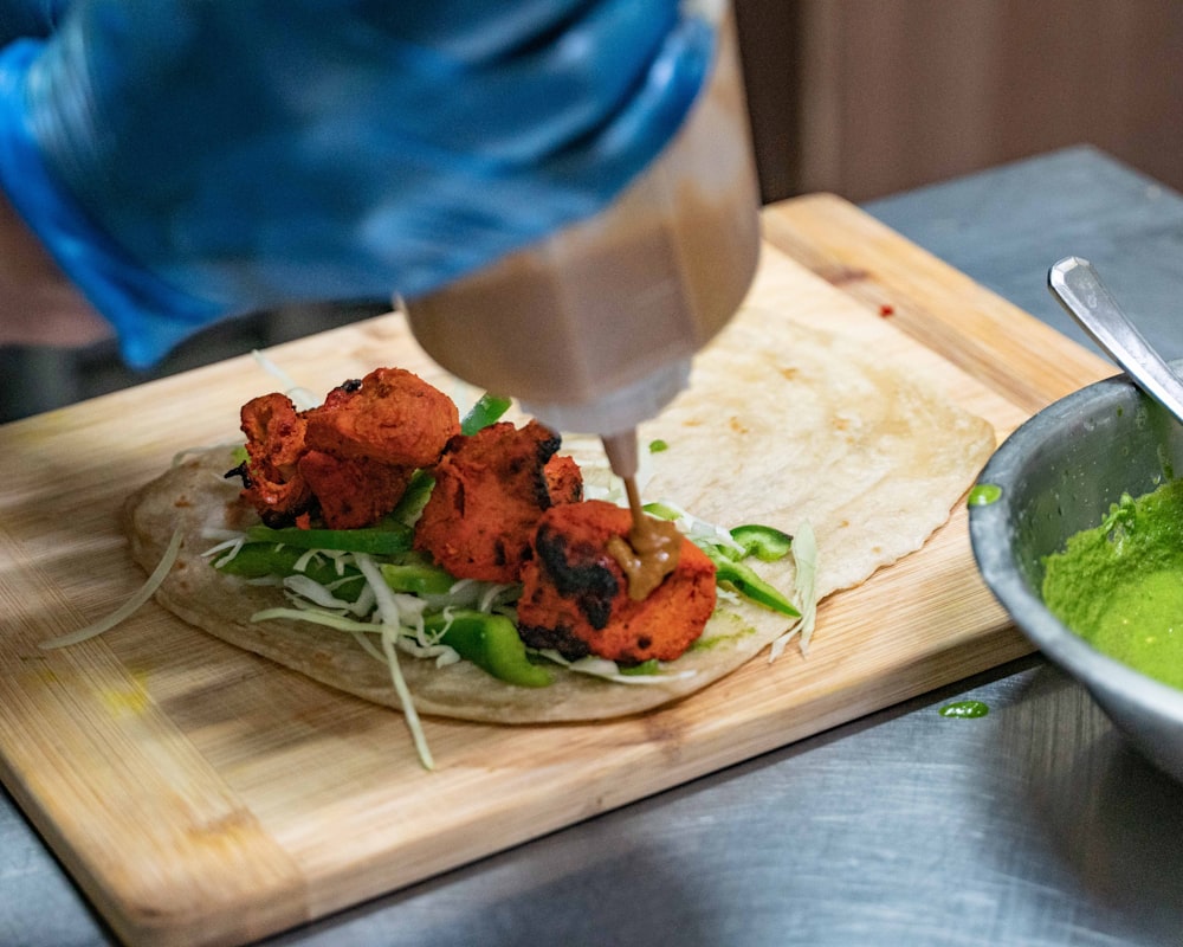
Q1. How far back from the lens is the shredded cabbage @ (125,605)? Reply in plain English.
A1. The range from the camera to the shredded cabbage @ (125,605) is 64 centimeters.

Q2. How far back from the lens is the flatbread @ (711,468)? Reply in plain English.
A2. The range from the camera to the flatbread @ (711,468) is 68 centimeters.

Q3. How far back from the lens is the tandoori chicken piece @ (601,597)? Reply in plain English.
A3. The range from the camera to the tandoori chicken piece @ (601,597) is 59 centimeters.

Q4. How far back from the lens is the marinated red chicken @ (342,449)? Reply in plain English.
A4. The range from the camera to the marinated red chicken @ (342,449) is 63 centimeters.

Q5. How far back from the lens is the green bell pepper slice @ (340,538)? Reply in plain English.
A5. The range from the camera to the green bell pepper slice @ (340,538) is 63 centimeters.

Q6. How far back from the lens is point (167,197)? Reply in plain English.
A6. The range from the camera to point (167,197) is 49 centimeters.

